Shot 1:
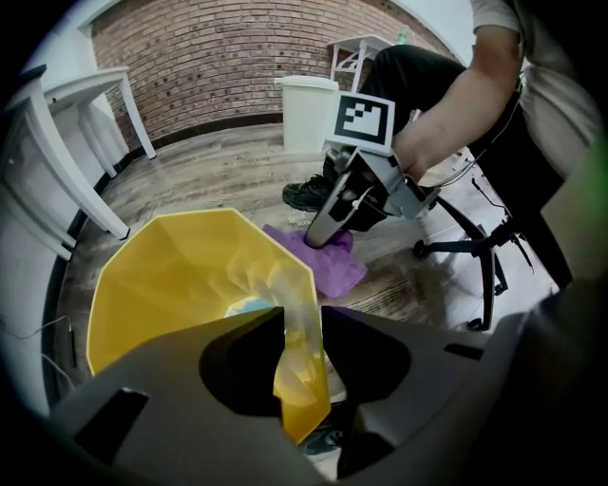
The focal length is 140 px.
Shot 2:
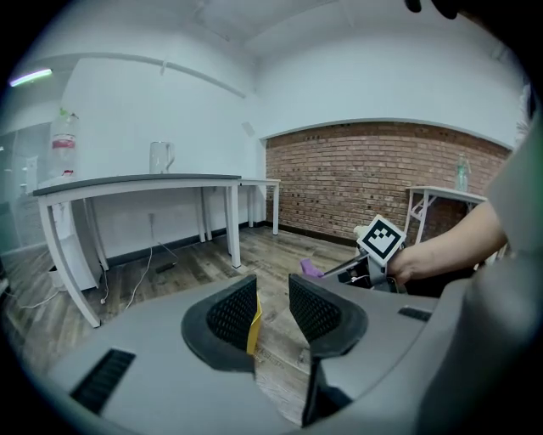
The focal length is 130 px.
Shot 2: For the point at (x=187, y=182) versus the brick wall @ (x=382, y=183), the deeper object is the brick wall @ (x=382, y=183).
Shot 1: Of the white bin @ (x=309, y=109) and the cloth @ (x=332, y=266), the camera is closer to the cloth.
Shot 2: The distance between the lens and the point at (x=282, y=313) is 0.617 meters.
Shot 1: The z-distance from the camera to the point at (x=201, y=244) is 0.133 meters.
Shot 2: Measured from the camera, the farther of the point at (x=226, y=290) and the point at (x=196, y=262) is the point at (x=196, y=262).
